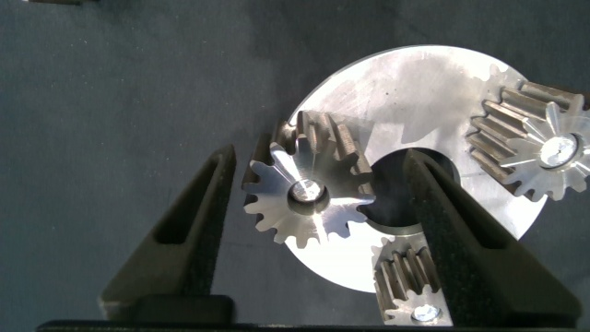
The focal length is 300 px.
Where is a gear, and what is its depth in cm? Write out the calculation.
Position in the image: (310, 190)
Edges: (275, 135), (337, 234)
Apparent size = √((337 − 275)² + (234 − 135)²) = 117 px
Real size ≈ 4.7 cm
Distance from the camera = focal length × real size / apparent size = 300 × 4.7 / 117 = 12.1 cm
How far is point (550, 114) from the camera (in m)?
0.103
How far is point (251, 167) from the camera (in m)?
0.115
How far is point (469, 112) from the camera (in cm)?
13.1
